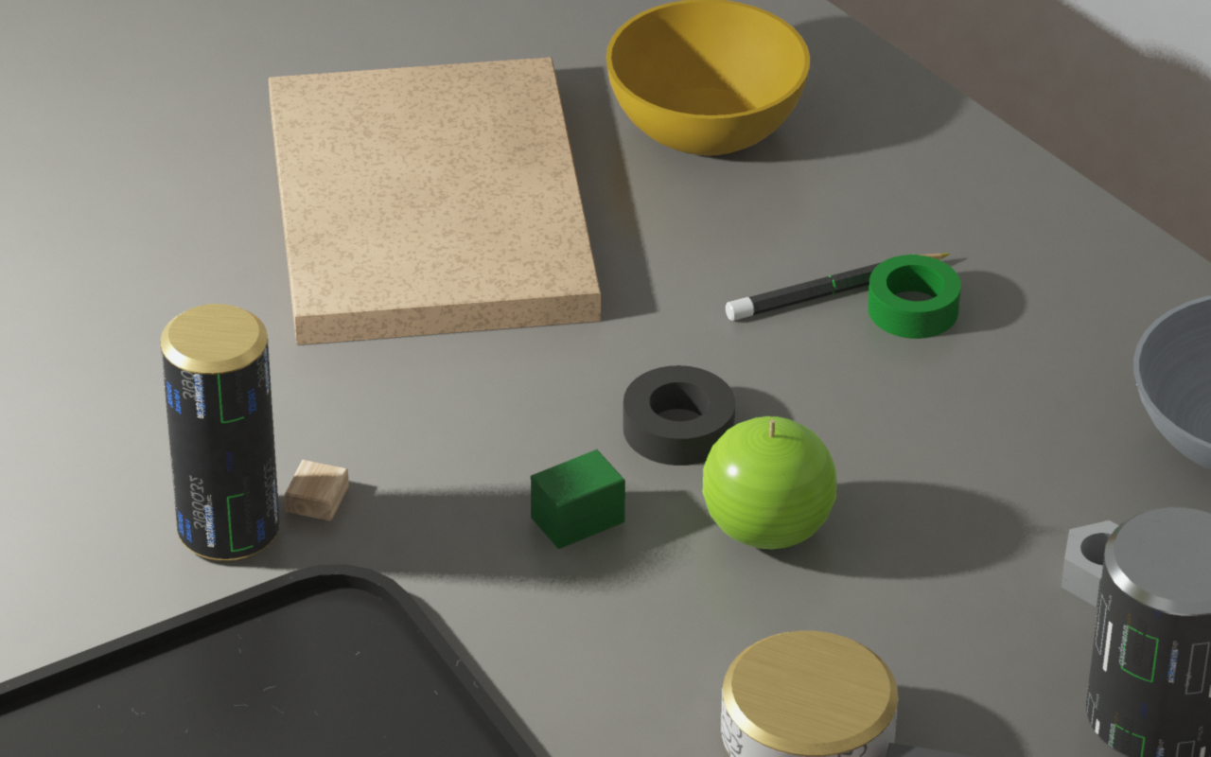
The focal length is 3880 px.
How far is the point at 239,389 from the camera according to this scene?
1.919 metres

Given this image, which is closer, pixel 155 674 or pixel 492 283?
pixel 155 674

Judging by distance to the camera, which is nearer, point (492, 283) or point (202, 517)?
point (202, 517)

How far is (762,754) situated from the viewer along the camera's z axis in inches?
73.22

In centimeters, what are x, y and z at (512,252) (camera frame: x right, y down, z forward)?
(-5.2, -7.0, 215.5)

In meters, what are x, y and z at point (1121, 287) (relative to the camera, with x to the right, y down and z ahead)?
(0.288, -0.051, 2.169)

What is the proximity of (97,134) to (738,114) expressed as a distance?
37.8cm

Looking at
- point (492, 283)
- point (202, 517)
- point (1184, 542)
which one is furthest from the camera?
point (492, 283)

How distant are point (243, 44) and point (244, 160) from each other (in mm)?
116

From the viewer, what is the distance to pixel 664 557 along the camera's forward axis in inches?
78.68

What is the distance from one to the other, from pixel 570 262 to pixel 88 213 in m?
0.285

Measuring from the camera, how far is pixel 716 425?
6.721 feet

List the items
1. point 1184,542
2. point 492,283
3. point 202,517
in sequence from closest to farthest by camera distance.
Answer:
point 1184,542 → point 202,517 → point 492,283

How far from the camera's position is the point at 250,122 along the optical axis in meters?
2.280

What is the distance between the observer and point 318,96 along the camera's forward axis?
2.264m

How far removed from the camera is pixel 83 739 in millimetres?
1893

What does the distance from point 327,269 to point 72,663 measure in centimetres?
31.9

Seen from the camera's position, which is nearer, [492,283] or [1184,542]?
[1184,542]

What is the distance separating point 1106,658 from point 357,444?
0.434 meters

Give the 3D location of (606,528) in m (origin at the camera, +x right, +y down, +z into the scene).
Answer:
(0.001, 0.078, 2.013)

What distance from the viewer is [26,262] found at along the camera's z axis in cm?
217.9

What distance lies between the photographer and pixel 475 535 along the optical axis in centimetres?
201.1

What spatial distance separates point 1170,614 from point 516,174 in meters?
0.551
